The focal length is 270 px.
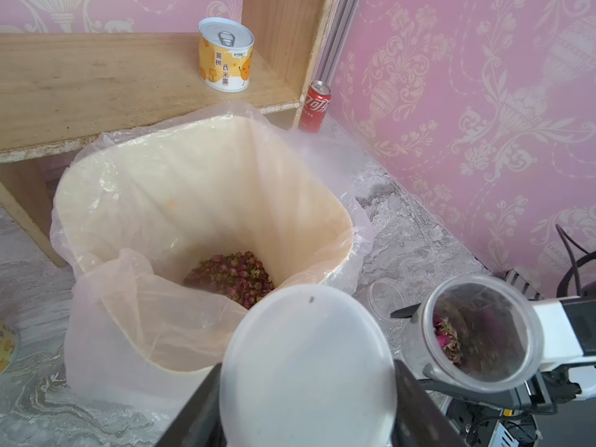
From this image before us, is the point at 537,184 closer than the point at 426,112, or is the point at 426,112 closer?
the point at 537,184

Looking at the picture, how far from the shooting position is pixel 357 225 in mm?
264

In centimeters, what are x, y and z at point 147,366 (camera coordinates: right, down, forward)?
(-9.0, 8.0, 17.1)

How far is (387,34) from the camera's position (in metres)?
0.672

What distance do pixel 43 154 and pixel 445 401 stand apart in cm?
65.0

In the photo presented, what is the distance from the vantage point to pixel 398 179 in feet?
2.681

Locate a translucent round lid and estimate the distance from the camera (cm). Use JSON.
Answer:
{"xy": [307, 376], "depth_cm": 8.3}

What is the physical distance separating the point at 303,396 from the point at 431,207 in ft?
2.624

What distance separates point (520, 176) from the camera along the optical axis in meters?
0.587

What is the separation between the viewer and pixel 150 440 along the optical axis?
355mm

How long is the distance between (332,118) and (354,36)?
20.8 centimetres

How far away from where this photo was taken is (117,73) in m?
0.374

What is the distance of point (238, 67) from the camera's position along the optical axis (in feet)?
1.279

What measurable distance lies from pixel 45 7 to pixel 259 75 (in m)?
0.286

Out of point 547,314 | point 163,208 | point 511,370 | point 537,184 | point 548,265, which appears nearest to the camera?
point 511,370

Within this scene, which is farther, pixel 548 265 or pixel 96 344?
pixel 548 265

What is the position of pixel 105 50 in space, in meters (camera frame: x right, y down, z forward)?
(-0.267, -0.226, 0.392)

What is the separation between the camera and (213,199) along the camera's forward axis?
1.224ft
